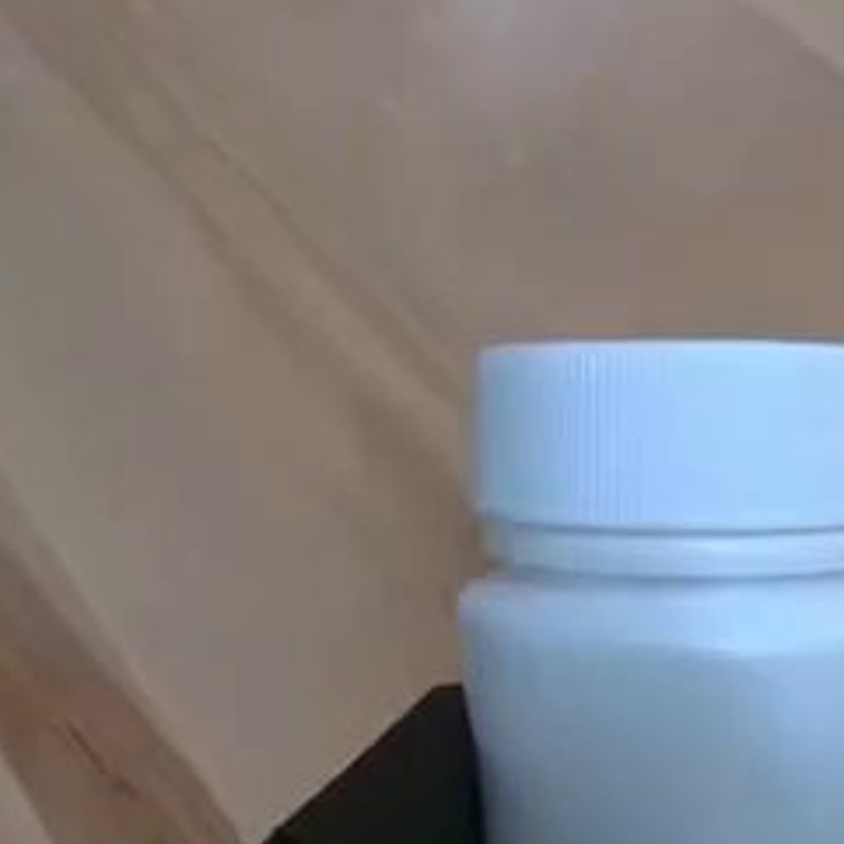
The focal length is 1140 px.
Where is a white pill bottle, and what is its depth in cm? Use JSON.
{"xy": [684, 625], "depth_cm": 8.0}
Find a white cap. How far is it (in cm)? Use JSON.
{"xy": [646, 436], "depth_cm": 8.0}
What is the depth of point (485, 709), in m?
0.09
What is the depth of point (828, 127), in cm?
10.9
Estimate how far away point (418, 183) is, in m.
0.14
